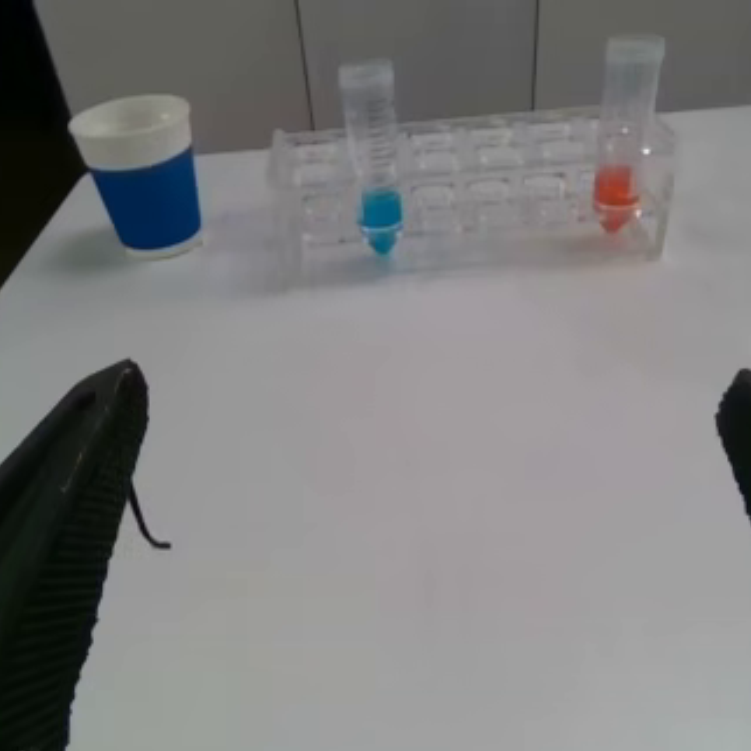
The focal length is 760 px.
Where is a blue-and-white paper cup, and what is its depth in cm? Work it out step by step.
Position in the image: (134, 138)
Edges: (127, 99), (144, 257)
Size in pixels = √((144 - 127)² + (257 - 99)²) = 159 px
True size ≈ 10.6 cm
Distance = focal length · true size / size in pixels = 760 · 10.6 / 159 = 50.7 cm
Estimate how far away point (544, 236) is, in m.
0.47
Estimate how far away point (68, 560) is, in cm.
8.4
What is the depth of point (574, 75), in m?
1.27
